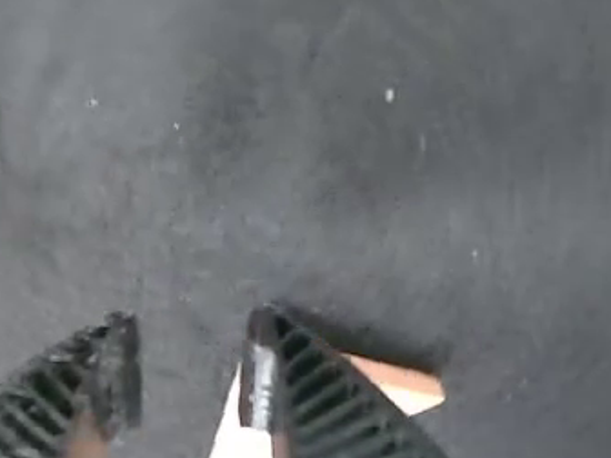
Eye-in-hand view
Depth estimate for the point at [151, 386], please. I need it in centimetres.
Depth: 15.3 centimetres.
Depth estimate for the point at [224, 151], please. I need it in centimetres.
Depth: 13.7 centimetres.
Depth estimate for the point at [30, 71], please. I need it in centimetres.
Depth: 13.1 centimetres.
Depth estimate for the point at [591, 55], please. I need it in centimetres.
Depth: 13.4 centimetres.
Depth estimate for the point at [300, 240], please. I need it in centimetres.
Depth: 14.3 centimetres.
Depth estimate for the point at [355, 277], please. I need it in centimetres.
Depth: 14.6 centimetres.
